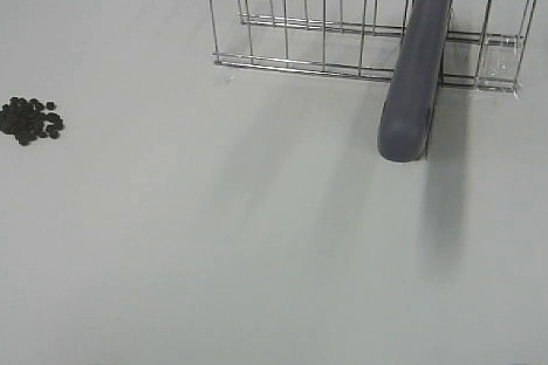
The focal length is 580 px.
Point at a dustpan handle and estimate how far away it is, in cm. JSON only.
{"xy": [408, 109], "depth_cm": 32.7}
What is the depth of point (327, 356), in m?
0.381
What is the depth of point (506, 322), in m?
0.393
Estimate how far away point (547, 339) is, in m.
0.384
